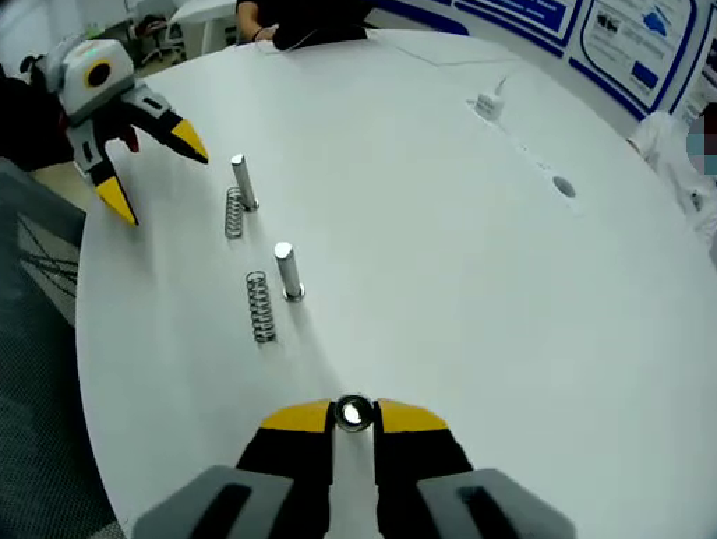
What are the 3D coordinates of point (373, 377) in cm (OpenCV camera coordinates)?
(1.0, 7.4, 19.2)

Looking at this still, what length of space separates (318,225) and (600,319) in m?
0.302

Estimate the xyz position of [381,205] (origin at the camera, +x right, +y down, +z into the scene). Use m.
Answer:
(0.022, -0.059, 0.271)

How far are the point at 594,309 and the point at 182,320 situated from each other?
1.265 ft

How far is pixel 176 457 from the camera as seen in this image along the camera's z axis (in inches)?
5.74

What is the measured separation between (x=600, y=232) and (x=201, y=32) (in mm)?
2932

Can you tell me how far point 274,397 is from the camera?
179 mm

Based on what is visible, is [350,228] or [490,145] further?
[490,145]

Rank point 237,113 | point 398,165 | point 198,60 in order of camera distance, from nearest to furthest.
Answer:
point 398,165 < point 237,113 < point 198,60

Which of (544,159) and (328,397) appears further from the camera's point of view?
(544,159)

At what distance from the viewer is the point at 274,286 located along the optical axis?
0.725 feet

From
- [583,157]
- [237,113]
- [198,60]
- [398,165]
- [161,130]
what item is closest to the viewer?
[161,130]

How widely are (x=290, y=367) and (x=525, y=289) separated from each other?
0.209 m

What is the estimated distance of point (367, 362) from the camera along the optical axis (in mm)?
198

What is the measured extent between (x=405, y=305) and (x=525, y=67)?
35.48 inches

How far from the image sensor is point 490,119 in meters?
0.381

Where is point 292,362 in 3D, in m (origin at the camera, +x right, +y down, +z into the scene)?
(-0.046, 0.064, 0.193)

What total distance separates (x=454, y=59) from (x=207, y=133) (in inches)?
22.87

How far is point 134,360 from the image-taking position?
176mm

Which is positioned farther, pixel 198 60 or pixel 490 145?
pixel 198 60

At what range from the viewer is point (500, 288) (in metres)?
0.236

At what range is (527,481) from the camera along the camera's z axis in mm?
153

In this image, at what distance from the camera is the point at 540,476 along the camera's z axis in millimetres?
153
